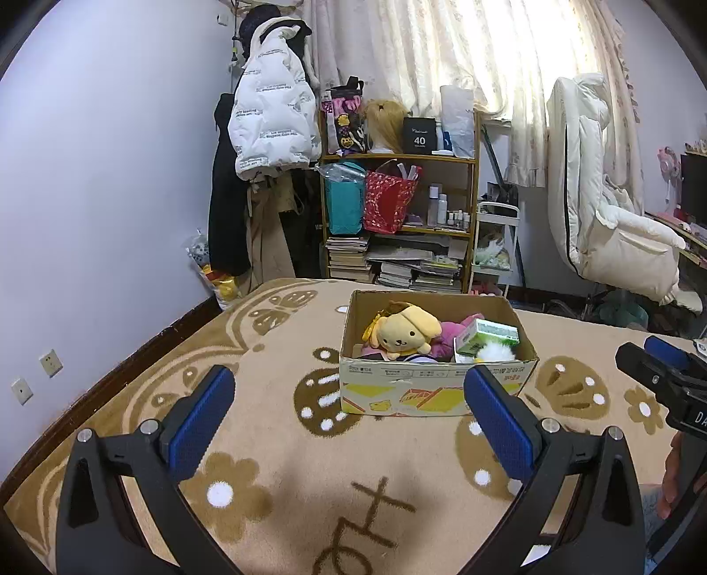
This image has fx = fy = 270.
The 3D distance between the blanket near x=265, y=442 and the open cardboard box near x=435, y=392 comes to 22.2 cm.
In terms of distance to the camera, between the pink plush near x=455, y=334 and the green-and-white pack near x=486, y=336 the larger belongs to the pink plush.
The cluttered bookshelf near x=398, y=212 is at a depth of 108.6 cm.
The yellow dog plush near x=404, y=334 has a depth from the camera of 35.8 cm.
